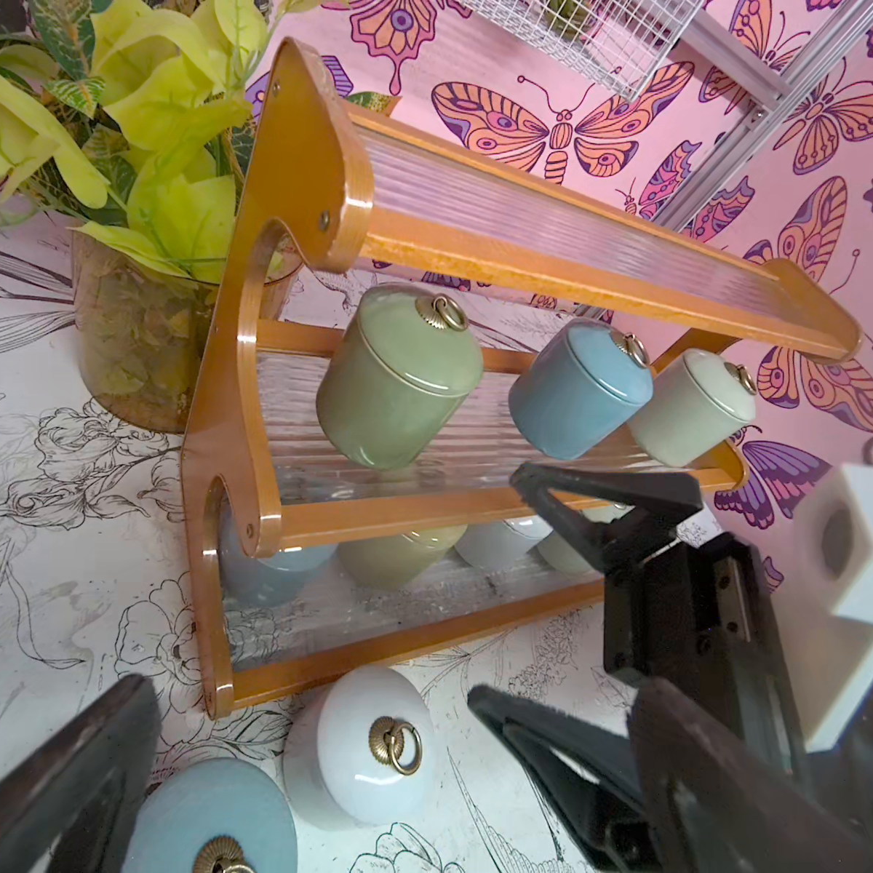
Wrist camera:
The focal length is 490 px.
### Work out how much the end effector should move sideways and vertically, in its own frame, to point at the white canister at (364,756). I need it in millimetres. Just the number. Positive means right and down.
-17, 179

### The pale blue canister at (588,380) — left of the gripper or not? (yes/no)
No.

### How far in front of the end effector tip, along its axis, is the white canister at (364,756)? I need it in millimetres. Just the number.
99

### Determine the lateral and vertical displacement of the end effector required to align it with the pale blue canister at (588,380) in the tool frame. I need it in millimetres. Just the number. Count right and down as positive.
126, 31

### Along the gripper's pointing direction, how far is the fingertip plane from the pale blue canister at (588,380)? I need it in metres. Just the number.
0.239

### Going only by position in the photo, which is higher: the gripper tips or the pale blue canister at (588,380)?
The pale blue canister at (588,380).

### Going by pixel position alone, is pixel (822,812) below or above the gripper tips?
Below.

